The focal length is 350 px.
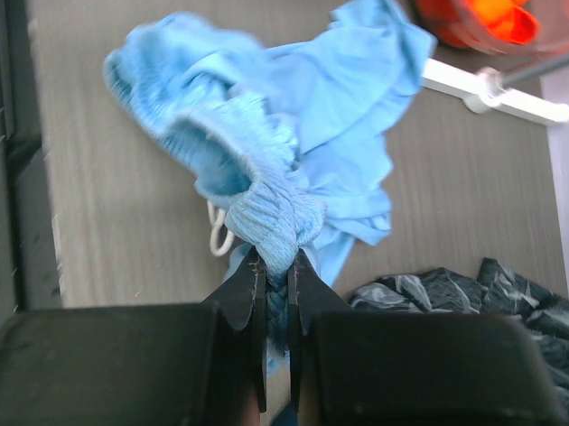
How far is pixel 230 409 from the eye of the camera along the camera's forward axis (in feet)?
0.201

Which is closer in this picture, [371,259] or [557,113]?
[371,259]

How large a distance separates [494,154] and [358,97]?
0.266 m

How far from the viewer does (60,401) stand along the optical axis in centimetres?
2.9

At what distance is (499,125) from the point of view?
0.530 meters

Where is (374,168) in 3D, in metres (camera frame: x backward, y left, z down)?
(-0.383, -0.097, -0.048)

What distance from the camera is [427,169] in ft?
1.530

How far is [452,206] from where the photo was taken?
1.578 feet

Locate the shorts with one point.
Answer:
[294, 132]

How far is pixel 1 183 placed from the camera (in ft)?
0.935

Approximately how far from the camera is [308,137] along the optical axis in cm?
36.2

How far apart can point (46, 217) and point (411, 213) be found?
1.299ft

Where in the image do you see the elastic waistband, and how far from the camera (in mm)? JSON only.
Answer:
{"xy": [272, 222], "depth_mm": 134}

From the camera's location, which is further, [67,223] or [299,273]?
[67,223]

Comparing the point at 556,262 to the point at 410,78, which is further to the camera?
the point at 556,262

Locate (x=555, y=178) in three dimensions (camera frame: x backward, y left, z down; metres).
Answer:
(-0.580, -0.452, -0.058)

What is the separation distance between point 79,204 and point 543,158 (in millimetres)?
662

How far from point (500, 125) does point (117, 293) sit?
56.4cm

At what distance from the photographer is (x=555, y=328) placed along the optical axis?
501 millimetres
